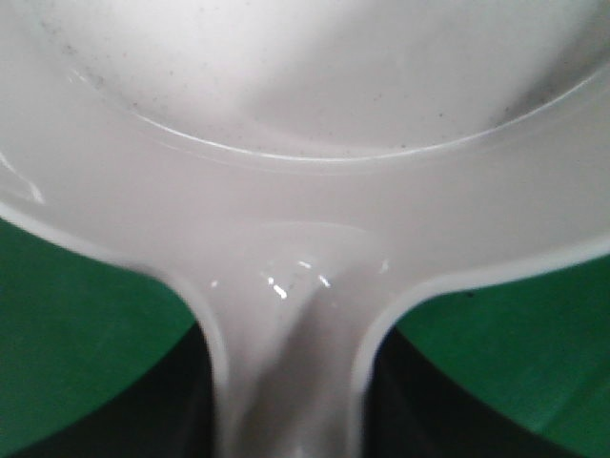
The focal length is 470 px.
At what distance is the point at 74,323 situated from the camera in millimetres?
221

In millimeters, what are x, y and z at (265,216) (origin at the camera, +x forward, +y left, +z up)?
(123, 7, -2)

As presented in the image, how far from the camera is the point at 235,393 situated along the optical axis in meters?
0.09

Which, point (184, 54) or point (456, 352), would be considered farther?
point (456, 352)

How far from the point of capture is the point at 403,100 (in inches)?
5.35

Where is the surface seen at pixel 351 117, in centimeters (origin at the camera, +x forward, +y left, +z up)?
(13.9, -1.8, 2.7)

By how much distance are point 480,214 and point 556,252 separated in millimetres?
38

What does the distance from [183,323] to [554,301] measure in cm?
15.0

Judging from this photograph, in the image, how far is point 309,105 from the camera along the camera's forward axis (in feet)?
0.46

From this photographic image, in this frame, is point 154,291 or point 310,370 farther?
point 154,291

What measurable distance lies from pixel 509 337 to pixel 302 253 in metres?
0.12

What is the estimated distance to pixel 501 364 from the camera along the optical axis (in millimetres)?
192

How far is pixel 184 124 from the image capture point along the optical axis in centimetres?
14.5

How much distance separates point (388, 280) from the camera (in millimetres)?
99

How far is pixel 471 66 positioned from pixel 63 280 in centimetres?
18.6

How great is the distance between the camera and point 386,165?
5.48 inches

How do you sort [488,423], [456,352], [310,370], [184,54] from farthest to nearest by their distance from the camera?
1. [456,352]
2. [184,54]
3. [310,370]
4. [488,423]

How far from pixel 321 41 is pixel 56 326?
0.18 m

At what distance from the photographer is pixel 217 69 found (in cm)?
13.8

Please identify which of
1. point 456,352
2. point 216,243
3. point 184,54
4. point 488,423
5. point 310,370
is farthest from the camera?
point 456,352

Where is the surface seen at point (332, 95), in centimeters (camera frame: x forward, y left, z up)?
(13.8, -1.2, 3.3)

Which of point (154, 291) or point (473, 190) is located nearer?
point (473, 190)

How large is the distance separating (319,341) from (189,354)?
0.083 feet
